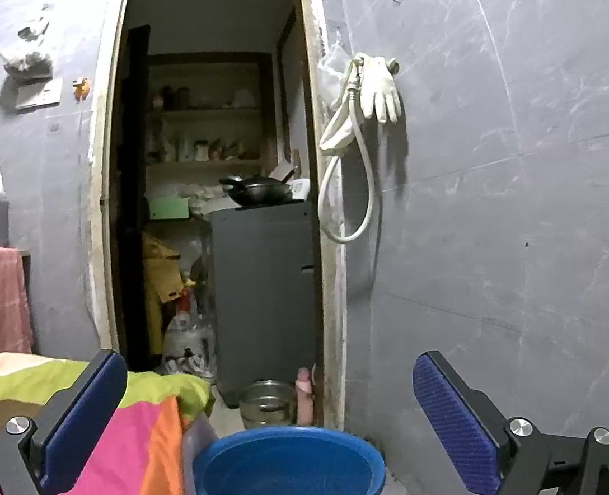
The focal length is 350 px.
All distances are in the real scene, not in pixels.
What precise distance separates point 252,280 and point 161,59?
1.771 m

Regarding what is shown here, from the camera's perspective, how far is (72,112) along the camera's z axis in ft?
2.652

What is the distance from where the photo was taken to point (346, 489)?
0.455m

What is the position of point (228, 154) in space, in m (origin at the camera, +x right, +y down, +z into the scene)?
(-0.499, -0.619, 2.194)

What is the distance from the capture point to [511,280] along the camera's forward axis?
52.8 cm

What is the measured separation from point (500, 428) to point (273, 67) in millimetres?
2493

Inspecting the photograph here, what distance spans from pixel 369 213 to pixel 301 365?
0.755m

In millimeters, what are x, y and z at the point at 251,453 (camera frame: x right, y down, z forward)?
(-80, 342, 494)

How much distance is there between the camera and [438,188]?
725 millimetres

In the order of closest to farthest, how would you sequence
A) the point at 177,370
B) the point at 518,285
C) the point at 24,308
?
the point at 518,285, the point at 24,308, the point at 177,370

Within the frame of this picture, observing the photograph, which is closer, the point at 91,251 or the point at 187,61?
the point at 91,251

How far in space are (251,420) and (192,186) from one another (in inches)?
60.42

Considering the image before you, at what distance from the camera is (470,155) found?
0.612 m

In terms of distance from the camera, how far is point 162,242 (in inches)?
77.87

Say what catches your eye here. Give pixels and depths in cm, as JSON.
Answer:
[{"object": "metal pot", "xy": [266, 403], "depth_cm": 118.3}, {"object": "blue bucket", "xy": [291, 484], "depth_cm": 50.2}]

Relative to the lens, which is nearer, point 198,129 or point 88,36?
point 88,36

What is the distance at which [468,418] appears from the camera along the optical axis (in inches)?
3.03

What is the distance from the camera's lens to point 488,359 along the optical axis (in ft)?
1.873
